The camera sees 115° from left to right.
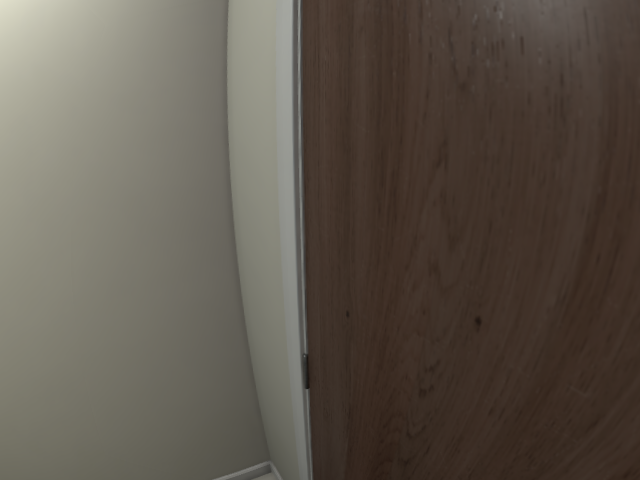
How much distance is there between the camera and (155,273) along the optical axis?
2.532 feet

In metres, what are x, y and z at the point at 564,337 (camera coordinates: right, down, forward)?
(0.170, 0.068, 0.167)

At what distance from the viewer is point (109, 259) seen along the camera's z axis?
69.4 centimetres

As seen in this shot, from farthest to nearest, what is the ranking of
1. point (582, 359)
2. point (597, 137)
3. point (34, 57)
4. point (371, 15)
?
point (34, 57) → point (371, 15) → point (582, 359) → point (597, 137)

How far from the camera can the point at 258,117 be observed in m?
0.569

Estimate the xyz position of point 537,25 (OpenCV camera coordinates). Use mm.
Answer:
(143, -141, 140)

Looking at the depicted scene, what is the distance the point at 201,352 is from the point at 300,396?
17.42 inches

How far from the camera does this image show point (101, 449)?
2.579 ft

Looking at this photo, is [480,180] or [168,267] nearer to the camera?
[480,180]

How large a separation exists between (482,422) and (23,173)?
0.966 m

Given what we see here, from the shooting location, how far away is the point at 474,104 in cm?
20.3

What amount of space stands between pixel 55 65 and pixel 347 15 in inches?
27.42

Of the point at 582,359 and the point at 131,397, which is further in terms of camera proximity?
the point at 131,397

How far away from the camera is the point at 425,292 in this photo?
28.6 cm

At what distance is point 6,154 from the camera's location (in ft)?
1.556

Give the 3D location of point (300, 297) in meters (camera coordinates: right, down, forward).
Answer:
(-0.033, 0.097, 0.530)

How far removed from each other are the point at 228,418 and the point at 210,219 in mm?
766

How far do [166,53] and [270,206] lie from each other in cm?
48.5

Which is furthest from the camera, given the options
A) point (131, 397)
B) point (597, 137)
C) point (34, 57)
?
point (131, 397)

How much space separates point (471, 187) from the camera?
0.732 ft

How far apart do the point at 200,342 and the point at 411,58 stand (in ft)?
3.040

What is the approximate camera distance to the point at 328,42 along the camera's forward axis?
13.38 inches

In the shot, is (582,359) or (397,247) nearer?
(582,359)
